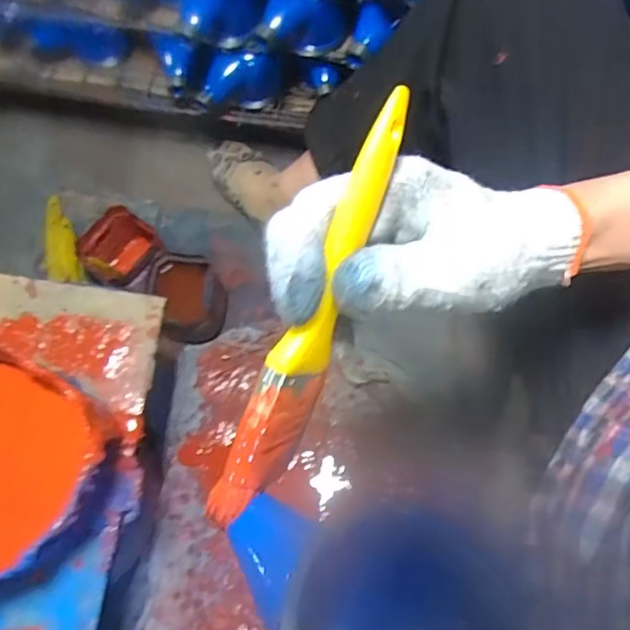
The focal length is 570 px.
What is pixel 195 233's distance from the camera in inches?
30.41

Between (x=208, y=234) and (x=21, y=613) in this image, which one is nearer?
(x=21, y=613)

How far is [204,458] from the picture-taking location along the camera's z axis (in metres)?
0.679

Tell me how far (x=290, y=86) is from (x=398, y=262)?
0.552 metres

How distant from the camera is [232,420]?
27.29 inches

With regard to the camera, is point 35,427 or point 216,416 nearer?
point 35,427

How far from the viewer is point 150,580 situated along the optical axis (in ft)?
2.075

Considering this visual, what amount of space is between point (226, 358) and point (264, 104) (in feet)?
1.046

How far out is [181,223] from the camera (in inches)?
31.02

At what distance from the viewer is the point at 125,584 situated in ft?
2.038

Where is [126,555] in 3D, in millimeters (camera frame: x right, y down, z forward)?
(-206, 262, 622)

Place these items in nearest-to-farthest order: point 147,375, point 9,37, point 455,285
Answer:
point 455,285 < point 147,375 < point 9,37

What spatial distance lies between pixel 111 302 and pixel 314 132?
0.277m

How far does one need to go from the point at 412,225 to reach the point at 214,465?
52.0 cm

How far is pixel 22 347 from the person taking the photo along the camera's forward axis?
478 millimetres

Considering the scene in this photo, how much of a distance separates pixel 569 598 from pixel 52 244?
69.8cm

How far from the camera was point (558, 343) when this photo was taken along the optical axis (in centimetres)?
46.0

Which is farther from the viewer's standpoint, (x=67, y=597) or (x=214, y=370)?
(x=214, y=370)

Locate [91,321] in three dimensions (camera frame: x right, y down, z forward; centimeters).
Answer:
(-19.5, 0.6, 49.5)

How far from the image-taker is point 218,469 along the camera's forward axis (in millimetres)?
680

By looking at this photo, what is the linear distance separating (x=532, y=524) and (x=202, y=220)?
57.8 cm

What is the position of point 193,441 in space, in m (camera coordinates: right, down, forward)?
(-0.146, 0.152, 0.685)

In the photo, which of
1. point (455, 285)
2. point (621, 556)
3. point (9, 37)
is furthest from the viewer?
point (9, 37)
